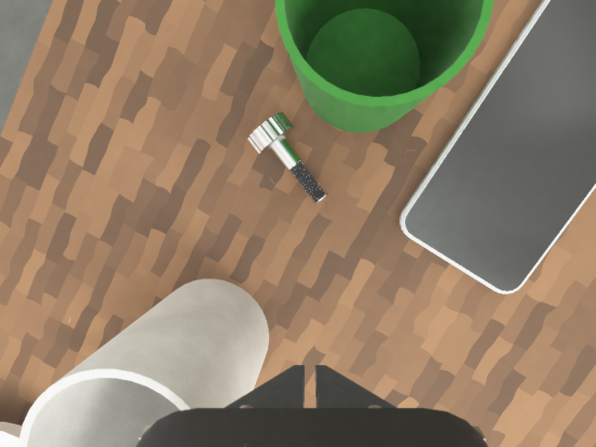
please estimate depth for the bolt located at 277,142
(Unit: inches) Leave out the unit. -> 8.6
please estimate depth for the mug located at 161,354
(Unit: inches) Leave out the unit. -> 6.0
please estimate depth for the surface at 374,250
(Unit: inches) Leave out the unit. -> 9.4
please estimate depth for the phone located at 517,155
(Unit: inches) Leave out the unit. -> 8.6
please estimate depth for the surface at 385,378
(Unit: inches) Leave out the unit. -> 9.8
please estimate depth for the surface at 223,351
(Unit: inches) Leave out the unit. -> 7.0
